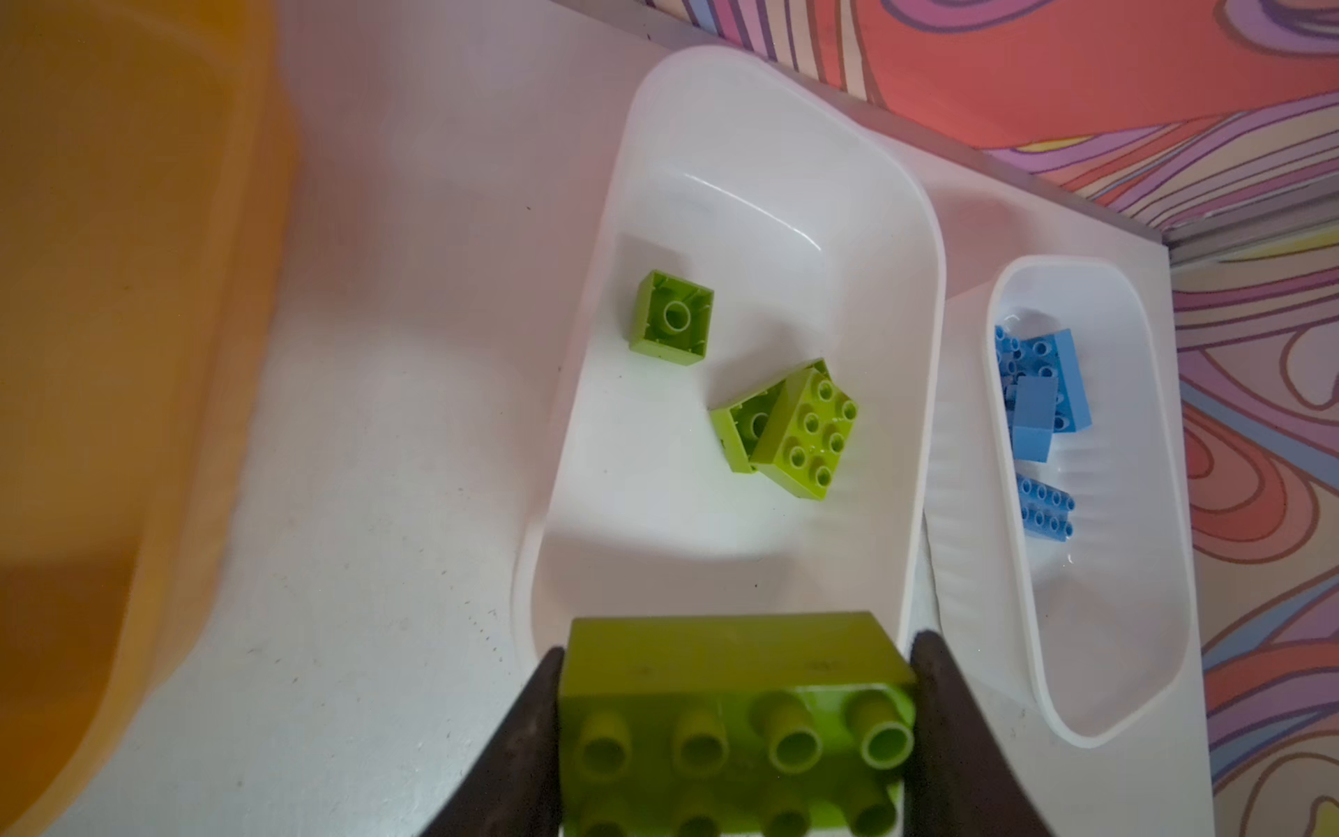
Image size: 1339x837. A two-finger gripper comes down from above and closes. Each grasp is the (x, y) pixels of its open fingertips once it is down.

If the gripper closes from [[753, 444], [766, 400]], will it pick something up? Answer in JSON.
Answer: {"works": false, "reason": "too_narrow"}

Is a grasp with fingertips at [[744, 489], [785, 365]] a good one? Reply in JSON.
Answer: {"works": true}

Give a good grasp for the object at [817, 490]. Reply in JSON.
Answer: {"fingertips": [[760, 355], [775, 521]]}

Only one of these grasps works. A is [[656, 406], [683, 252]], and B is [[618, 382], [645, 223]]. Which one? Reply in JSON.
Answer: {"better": "A", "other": "blocked"}

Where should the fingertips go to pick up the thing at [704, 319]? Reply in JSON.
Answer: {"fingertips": [[657, 241], [677, 412]]}

